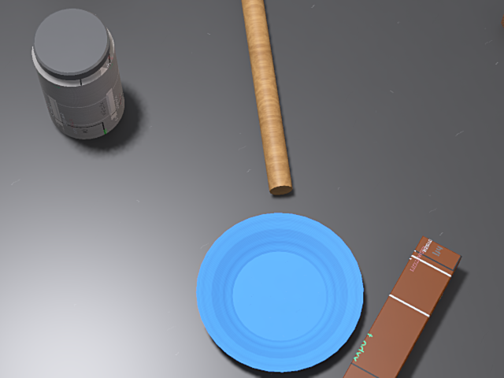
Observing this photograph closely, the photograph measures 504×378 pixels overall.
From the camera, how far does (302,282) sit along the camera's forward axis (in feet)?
4.678

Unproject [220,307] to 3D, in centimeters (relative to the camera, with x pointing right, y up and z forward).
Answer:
(-3.3, -12.2, 140.8)

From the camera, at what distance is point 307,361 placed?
1378 millimetres

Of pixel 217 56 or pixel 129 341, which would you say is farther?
pixel 217 56

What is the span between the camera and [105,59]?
4.493 ft

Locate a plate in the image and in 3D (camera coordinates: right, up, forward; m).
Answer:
[279,292], at (0.029, -0.108, 1.422)

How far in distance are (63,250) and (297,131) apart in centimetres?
28.4

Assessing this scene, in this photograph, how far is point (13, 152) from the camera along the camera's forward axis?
4.878ft

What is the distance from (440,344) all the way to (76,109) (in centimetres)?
44.7

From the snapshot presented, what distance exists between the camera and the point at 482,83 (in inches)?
59.89

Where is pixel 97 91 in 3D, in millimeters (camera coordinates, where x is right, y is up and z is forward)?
(-158, 99, 1397)

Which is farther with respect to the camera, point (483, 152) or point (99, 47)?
point (483, 152)

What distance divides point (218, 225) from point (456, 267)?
10.00 inches

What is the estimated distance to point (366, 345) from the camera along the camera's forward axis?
136.8 cm

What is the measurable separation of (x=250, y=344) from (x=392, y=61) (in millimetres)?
368

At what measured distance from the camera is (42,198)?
1.466 metres

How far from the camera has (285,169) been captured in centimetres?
145.4
